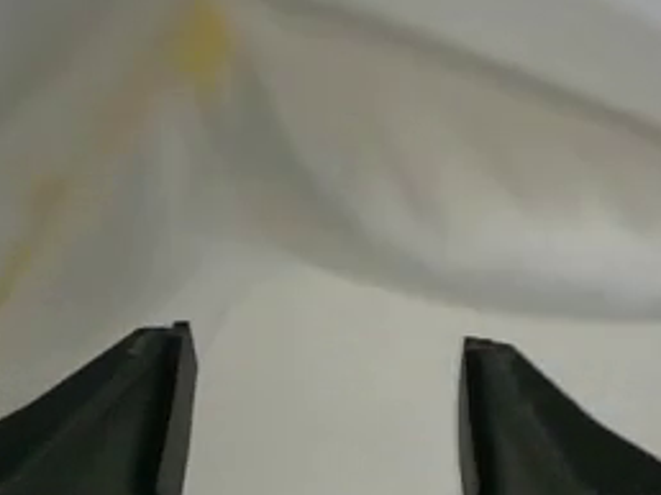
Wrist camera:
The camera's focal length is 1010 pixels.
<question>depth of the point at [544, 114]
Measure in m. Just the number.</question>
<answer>0.334</answer>
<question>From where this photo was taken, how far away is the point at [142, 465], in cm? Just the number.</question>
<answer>13.2</answer>
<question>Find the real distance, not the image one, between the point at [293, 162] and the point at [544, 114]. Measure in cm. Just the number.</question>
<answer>9.5</answer>
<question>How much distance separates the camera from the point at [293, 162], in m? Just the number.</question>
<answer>0.290</answer>
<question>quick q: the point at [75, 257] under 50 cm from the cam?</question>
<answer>Yes.</answer>
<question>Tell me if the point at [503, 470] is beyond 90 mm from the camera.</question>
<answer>Yes.</answer>
